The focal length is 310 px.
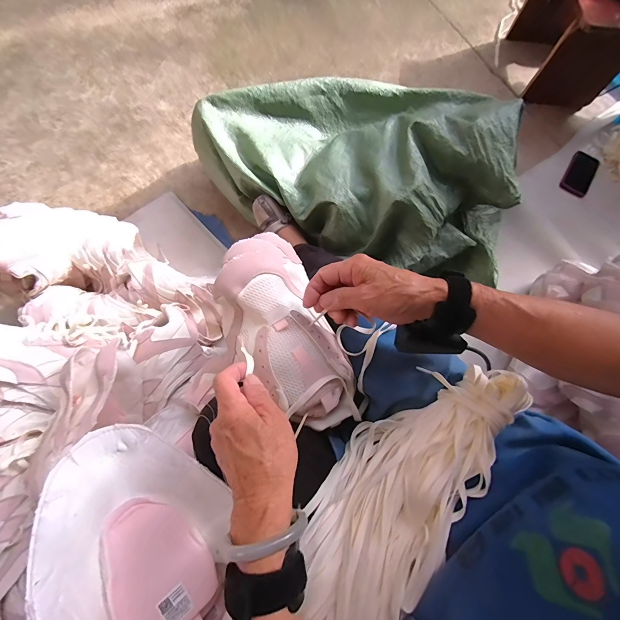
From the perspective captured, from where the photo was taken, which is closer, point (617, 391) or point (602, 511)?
point (602, 511)

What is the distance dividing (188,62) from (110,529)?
143.9cm

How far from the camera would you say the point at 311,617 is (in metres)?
0.289

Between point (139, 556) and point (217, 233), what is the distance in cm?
74.4

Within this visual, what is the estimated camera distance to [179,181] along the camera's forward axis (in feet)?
3.113

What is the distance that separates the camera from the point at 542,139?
1.087 m

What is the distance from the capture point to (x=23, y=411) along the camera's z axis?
0.452 m

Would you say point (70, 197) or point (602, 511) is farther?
point (70, 197)

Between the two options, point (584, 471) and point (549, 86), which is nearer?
point (584, 471)

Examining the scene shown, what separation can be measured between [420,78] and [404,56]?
10.1 centimetres

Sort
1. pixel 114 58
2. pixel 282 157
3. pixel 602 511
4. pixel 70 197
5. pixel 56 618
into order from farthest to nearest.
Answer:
pixel 114 58
pixel 70 197
pixel 282 157
pixel 56 618
pixel 602 511

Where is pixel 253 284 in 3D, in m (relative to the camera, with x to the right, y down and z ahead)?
(-0.063, -0.028, 0.345)

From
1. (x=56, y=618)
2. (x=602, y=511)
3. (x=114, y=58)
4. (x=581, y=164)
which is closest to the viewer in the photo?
(x=602, y=511)

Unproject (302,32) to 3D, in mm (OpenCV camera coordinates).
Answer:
(-31, -1121, 1255)

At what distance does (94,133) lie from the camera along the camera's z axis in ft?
3.287

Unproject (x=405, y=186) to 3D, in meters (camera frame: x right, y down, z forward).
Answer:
(0.208, -0.270, 0.677)

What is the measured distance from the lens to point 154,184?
93.7 cm

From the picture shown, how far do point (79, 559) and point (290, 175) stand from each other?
0.747m

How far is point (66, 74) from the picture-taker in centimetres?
110.3

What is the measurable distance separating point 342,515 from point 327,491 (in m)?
0.031

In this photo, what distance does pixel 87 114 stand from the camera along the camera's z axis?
40.53 inches

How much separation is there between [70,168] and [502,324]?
1.206 meters

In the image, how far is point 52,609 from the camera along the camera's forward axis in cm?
23.9
